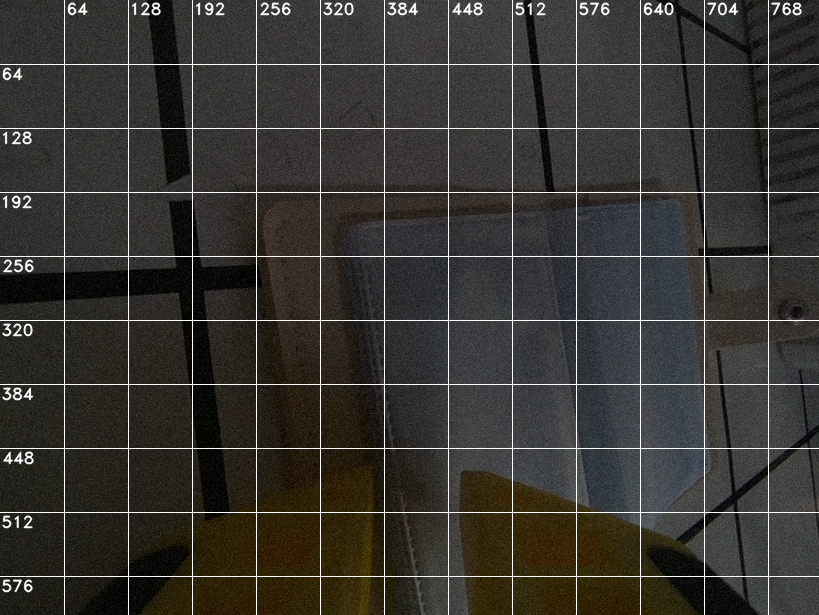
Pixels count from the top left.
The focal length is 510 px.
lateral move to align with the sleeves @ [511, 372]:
2 centimeters to the right.
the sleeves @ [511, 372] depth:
12 centimeters.
